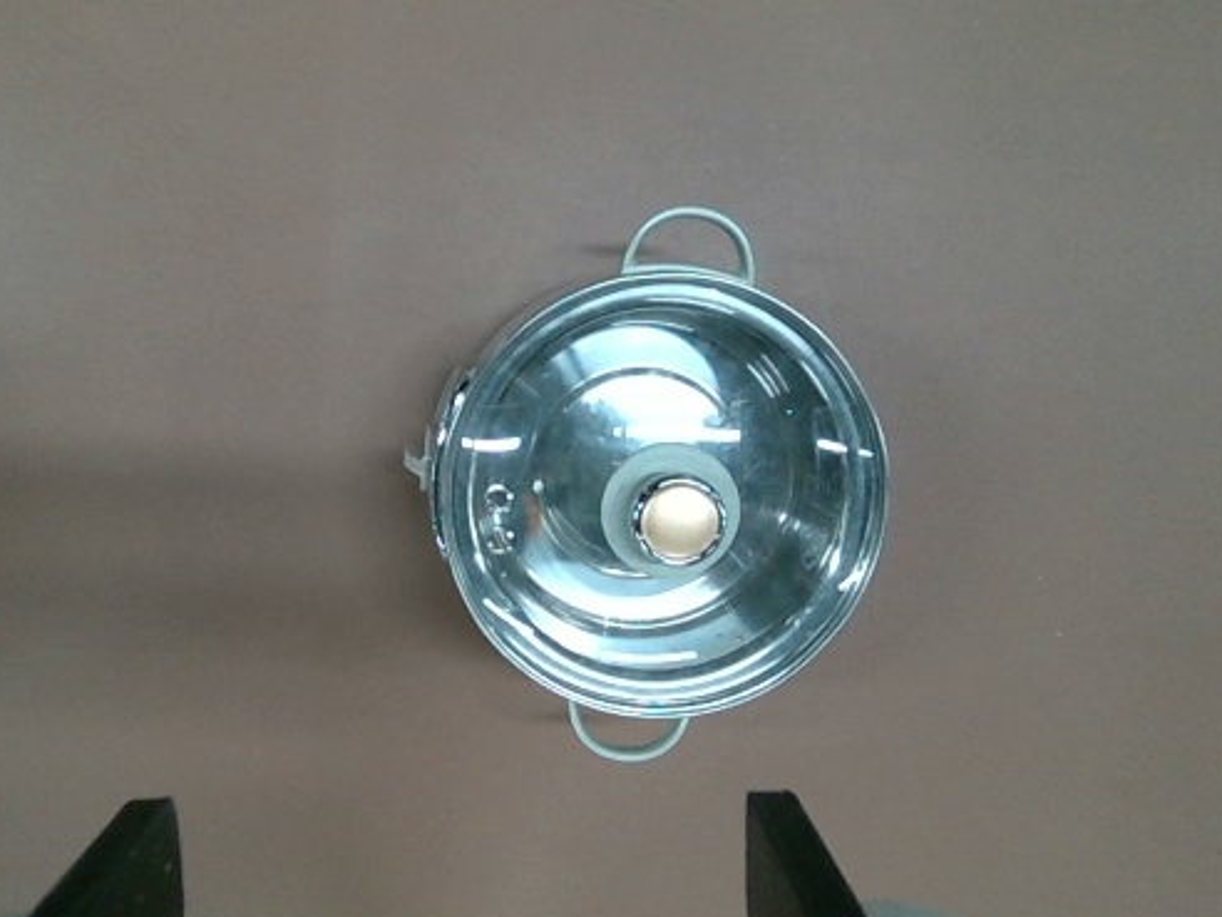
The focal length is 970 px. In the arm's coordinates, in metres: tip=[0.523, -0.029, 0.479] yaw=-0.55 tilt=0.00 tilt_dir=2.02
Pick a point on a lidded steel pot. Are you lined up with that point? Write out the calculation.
Lidded steel pot: pixel (659, 498)
Spot straight below the gripper: (502, 505)
Error right in the picture ≈ 0.077 m
Error up in the picture ≈ 0.007 m
Picture right, in the arm's axes = (cos(yaw), sin(yaw)) = (cos(-0.55), sin(-0.55)) = (0.853, -0.523)
Picture up, in the arm's axes = (-sin(yaw), cos(yaw)) = (0.523, 0.853)
Move = error right * picture right + error up * picture up = 0.077 * (0.853, -0.523) + 0.007 * (0.523, 0.853) = (0.069, -0.034) m
Goal = tip + move = (0.523, -0.029) + (0.069, -0.034) = (0.592, -0.063) m
Length of the move = sqrt(0.069^2 + (-0.034)^2) = 0.077 m
Lined up (within 0.02 m)? 0.077 >= 0.02, so no
